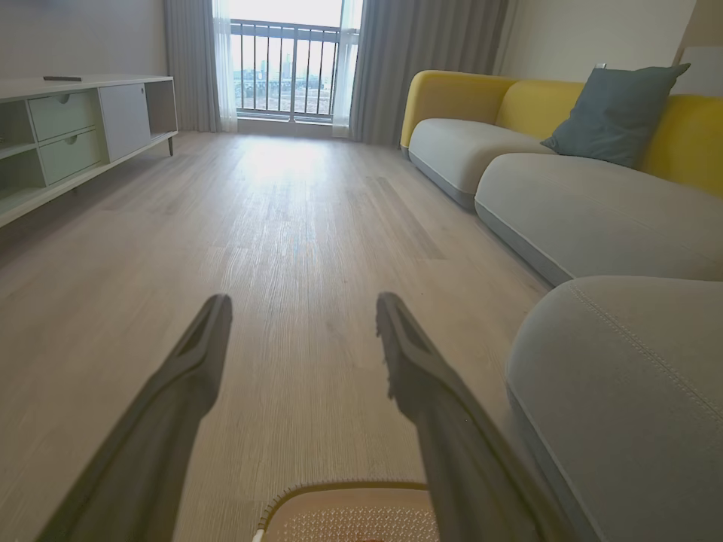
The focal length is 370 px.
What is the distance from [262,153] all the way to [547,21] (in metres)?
2.21

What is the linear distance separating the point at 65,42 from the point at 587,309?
2.34m

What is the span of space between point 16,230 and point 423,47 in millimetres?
3237

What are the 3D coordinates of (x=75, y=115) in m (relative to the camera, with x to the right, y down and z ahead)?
(-1.063, -0.582, 1.223)

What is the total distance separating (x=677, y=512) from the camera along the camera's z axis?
0.41 m

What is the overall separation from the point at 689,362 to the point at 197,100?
11.429 ft

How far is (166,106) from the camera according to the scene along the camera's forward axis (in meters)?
2.05

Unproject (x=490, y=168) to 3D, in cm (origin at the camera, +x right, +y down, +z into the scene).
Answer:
(55.5, -44.6, 167.4)

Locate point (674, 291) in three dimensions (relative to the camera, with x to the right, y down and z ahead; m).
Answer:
(0.459, 0.030, 0.589)

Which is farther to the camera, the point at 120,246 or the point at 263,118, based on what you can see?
the point at 263,118

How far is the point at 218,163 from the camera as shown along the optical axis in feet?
7.48

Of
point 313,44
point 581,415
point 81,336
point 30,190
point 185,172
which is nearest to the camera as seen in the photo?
point 581,415

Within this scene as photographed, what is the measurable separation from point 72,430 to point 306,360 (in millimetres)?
476

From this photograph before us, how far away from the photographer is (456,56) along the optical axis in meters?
3.27

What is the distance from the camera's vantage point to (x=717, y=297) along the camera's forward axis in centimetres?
57.4

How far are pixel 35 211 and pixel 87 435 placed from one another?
4.172 feet

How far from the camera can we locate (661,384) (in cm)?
46.0

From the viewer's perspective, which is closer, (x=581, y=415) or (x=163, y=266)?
(x=581, y=415)

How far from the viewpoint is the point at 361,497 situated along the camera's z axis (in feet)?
1.56

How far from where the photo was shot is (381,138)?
3.51 meters

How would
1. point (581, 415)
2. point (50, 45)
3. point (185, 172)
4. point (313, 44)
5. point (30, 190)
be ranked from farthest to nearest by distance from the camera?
1. point (313, 44)
2. point (185, 172)
3. point (50, 45)
4. point (30, 190)
5. point (581, 415)

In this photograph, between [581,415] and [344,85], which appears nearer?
[581,415]

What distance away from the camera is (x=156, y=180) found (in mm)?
1872
